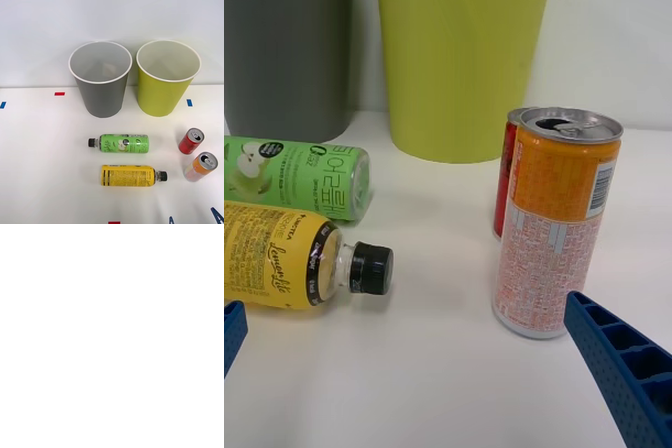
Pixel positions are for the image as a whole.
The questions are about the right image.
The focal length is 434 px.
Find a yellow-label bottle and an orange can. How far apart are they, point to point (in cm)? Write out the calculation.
Yellow-label bottle: at (247, 250), depth ≈ 25.5 cm
Orange can: at (555, 221), depth ≈ 22.4 cm
Gap in the image plane ≈ 17.3 cm
Depth gap = 25.5 − 22.4 = 3.1 cm
Total distance = √(gap in the image plane² + depth gap²) = √(17.3² + 3.1²) = 17.6 cm
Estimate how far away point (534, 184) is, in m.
0.222
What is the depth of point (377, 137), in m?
0.565
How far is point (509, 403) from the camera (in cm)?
22.7
